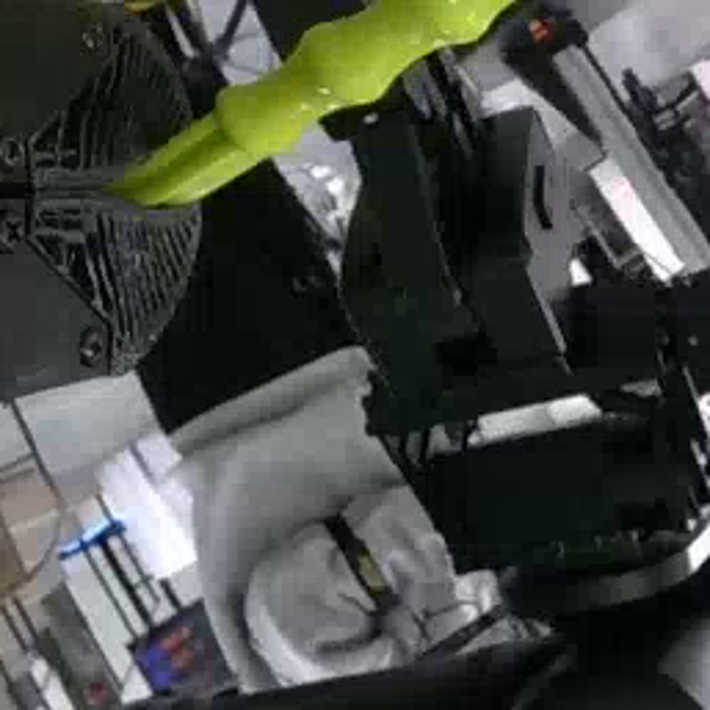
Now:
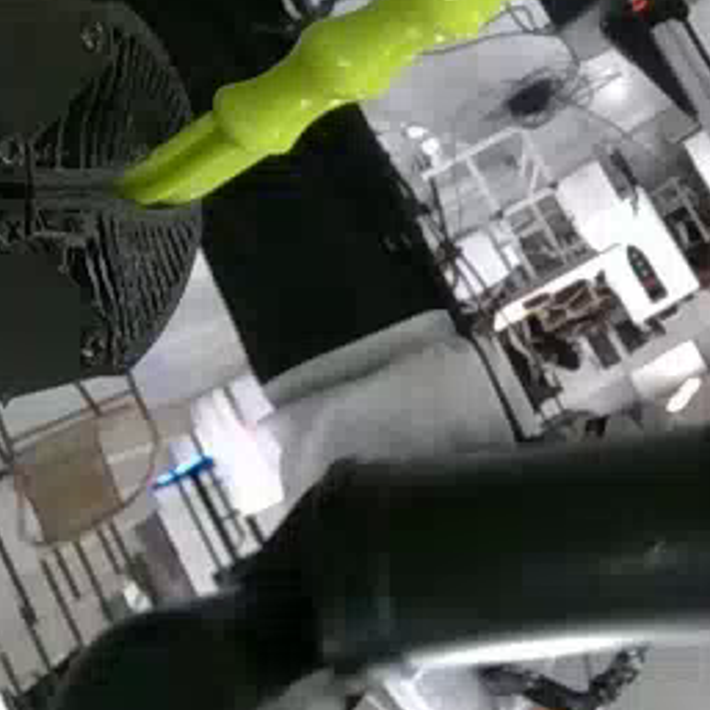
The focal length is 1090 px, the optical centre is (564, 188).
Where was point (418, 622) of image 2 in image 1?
moved
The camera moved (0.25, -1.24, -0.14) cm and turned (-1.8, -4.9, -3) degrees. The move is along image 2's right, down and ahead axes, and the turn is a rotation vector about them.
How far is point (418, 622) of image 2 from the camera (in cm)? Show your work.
Same point in image 1: it moved, so can't triangulate
Depth by eye ≈ 38.6 cm
